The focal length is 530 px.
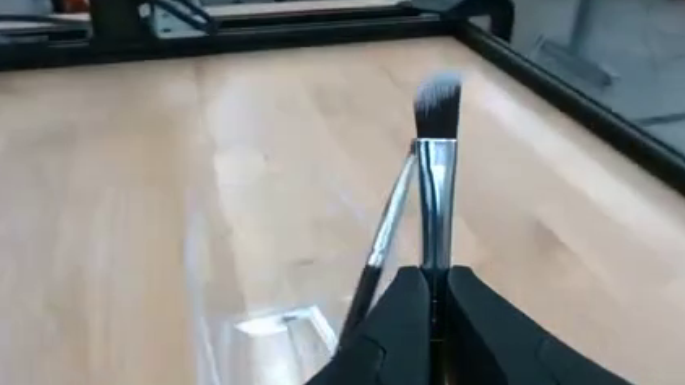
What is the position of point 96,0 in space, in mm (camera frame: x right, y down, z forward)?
(-231, -181, 515)

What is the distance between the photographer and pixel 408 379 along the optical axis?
0.061 m

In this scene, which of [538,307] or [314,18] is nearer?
[538,307]

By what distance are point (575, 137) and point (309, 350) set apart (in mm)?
296

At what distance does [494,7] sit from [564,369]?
0.637 meters

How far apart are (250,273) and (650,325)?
20.9 centimetres

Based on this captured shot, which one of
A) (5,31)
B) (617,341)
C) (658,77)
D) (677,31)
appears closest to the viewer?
(617,341)

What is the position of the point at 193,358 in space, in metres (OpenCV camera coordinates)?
(-0.067, 0.075, 0.242)

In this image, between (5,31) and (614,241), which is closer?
(614,241)

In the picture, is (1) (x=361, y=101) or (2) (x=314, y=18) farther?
(2) (x=314, y=18)

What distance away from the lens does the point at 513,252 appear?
301 millimetres

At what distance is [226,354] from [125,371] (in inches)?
1.69

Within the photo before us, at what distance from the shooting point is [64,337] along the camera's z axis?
25.3 cm

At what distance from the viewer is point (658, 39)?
10.695ft

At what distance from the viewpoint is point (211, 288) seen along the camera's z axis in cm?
27.8

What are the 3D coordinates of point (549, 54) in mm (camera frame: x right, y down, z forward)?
(1202, -799, 2973)

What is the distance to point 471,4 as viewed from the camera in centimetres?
62.0

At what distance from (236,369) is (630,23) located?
13.380ft

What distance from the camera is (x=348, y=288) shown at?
27.8 centimetres

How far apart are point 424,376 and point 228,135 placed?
37.3cm

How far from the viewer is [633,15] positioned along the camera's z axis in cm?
367.0

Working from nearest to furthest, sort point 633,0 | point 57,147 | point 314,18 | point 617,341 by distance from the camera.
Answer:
point 617,341 → point 57,147 → point 314,18 → point 633,0

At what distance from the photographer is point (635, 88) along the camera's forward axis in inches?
103.53
